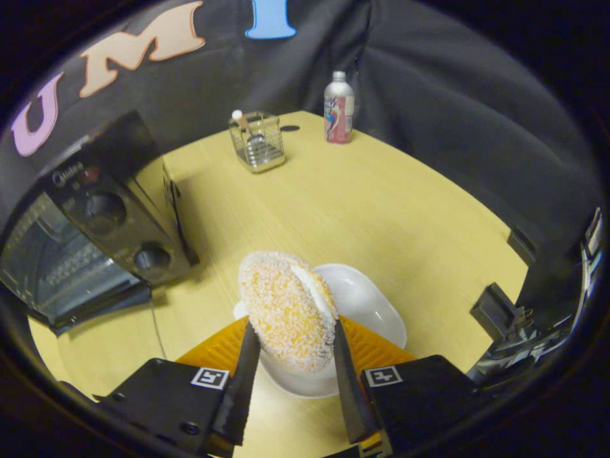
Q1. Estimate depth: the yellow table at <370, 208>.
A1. about 29.3 centimeters

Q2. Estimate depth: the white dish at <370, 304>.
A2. about 19.1 centimeters

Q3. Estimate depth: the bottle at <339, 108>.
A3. about 35.9 centimeters

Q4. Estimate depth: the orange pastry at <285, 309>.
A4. about 10.7 centimeters

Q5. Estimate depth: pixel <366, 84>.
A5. about 60.3 centimeters

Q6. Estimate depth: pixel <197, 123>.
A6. about 47.6 centimeters

